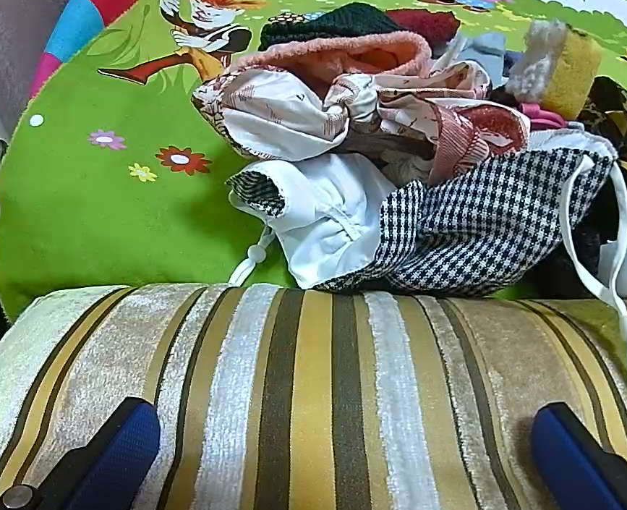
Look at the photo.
State how much farther from the camera the spot at pixel (399, 296) is than the spot at pixel (375, 322). Give it in inches. No need to be exact. -> 1 inch
State how much farther from the camera the spot at pixel (330, 71) is than the spot at pixel (601, 375). Give it in inches. No need to be exact. -> 4 inches
State how much farther from the camera the spot at pixel (131, 291) is than the spot at pixel (41, 388). Give it in inches. No need to be exact. -> 2 inches
How much distance separates the camera from the spot at pixel (518, 404) (inches)? No need to be exact. -> 4 inches
Quick check: how far is the spot at pixel (601, 375) from the spot at pixel (375, 322) (inches)? No need to be exact. -> 3 inches
